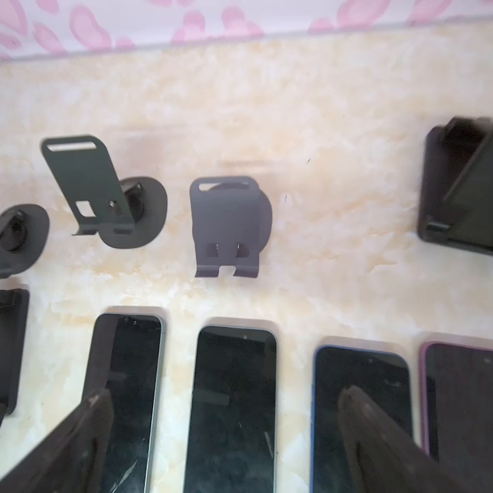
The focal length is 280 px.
my fingertips and the flat phone, less than 250 mm apart? Yes or no?
Yes.
